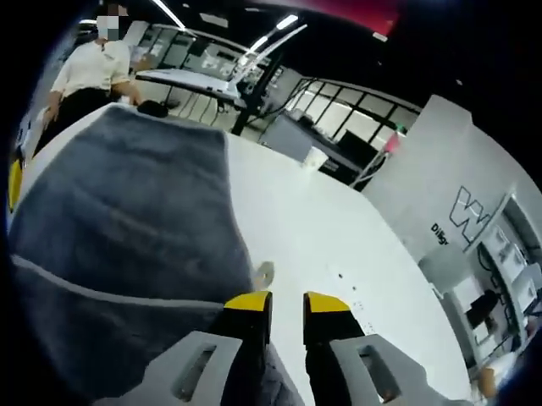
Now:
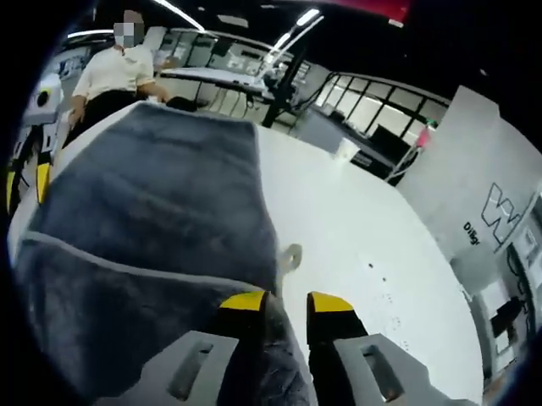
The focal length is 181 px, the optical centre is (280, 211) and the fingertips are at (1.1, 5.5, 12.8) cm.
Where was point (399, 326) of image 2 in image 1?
[372, 330]
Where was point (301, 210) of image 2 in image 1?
[271, 224]
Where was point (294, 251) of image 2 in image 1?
[266, 269]
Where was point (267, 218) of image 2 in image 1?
[239, 237]
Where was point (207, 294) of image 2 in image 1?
[189, 318]
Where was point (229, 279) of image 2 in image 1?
[207, 302]
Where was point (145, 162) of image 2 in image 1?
[116, 176]
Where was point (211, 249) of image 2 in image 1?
[187, 272]
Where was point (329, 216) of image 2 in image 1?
[299, 229]
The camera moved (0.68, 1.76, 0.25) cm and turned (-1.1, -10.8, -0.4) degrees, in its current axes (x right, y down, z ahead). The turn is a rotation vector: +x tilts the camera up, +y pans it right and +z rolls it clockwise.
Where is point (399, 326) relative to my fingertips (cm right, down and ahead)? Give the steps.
Same point in image 1: (372, 330)
Lens distortion: too large to triangulate
Depth: about 17.2 cm
Right of the camera: about 16.6 cm
Down from the camera: about 16.0 cm
From the fingertips = (right, down, depth) - fingertips = (16.6, 16.0, 17.2) - (1.1, 5.5, 12.8) = (15.5, 10.5, 4.4) cm
Between the fingers? no
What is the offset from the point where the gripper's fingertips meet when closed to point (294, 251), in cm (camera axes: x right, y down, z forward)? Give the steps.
Same point in image 1: (266, 269)
Lens distortion: too large to triangulate
Depth: about 19.4 cm
Right of the camera = (x - centre x) * depth / focal length = (294 - 280) * 19.4 / 181 = 1.5 cm
Down from the camera = (y - centre y) * depth / focal length = (251 - 211) * 19.4 / 181 = 4.3 cm
From the fingertips = (right, down, depth) - fingertips = (1.5, 4.3, 19.4) - (1.1, 5.5, 12.8) = (0.4, -1.2, 6.6) cm
Between the fingers? no
